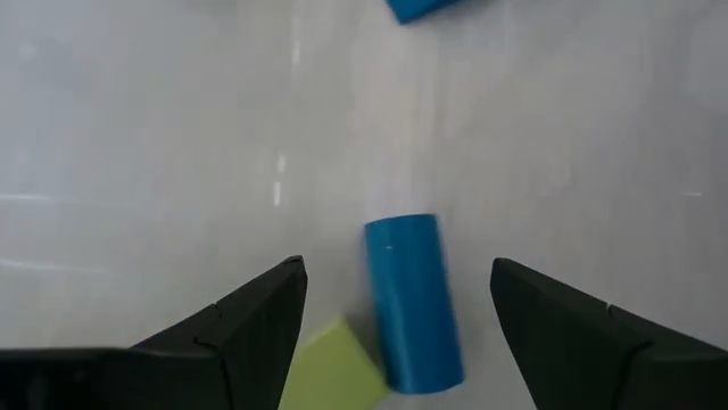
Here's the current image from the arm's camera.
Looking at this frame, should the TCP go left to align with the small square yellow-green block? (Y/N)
Y

